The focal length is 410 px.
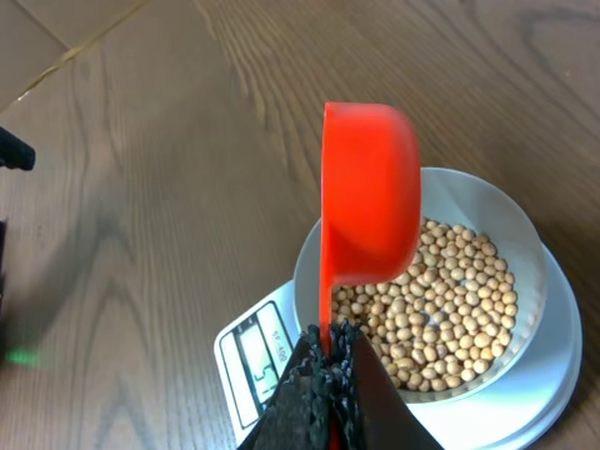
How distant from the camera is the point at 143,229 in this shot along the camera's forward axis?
436 millimetres

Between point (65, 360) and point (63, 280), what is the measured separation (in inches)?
3.92

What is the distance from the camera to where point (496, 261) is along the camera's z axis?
0.683 feet

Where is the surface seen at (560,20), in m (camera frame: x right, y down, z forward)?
(0.218, -0.171, 0.324)

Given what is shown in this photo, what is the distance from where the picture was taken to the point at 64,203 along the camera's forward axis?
0.537m

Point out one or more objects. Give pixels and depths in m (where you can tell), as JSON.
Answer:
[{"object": "bowl", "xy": [523, 235], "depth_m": 0.181}, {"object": "scoop", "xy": [370, 188]}]

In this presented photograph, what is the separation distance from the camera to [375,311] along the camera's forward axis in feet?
0.731

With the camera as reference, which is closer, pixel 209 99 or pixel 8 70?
pixel 209 99

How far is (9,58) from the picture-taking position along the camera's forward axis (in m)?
0.764

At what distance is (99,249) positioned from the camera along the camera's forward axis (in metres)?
0.454

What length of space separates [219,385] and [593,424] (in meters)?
0.235

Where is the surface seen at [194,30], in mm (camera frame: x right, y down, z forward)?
(-158, -294, 617)

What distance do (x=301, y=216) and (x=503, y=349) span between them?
197 millimetres

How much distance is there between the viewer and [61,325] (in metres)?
0.421

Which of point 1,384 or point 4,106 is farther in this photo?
point 4,106

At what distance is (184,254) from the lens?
0.390 metres

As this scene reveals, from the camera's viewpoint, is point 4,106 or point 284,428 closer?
point 284,428

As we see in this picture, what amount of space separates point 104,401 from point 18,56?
71.5cm
